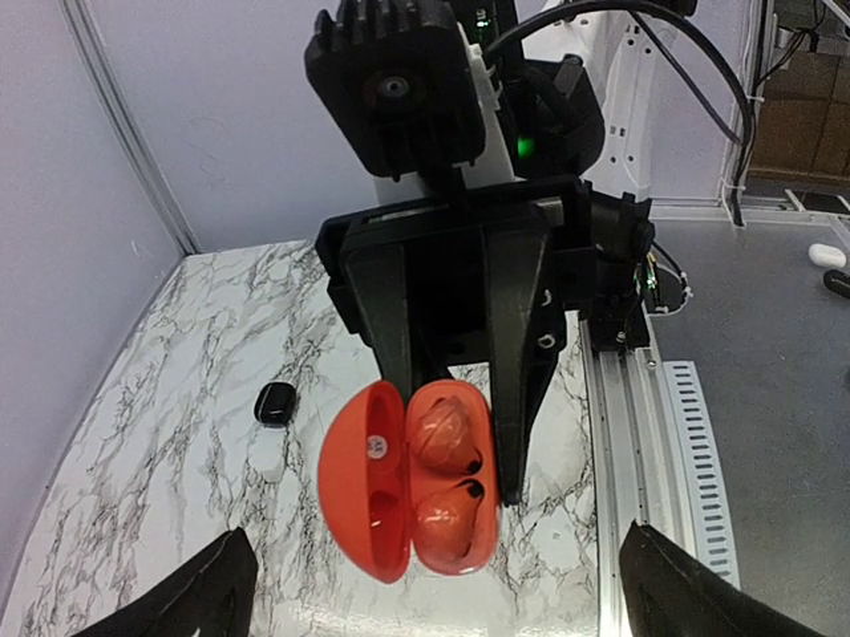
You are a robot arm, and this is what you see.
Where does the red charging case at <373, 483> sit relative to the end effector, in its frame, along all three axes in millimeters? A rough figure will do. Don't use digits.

fourteen millimetres to the left / eighteen millimetres up / seven millimetres forward

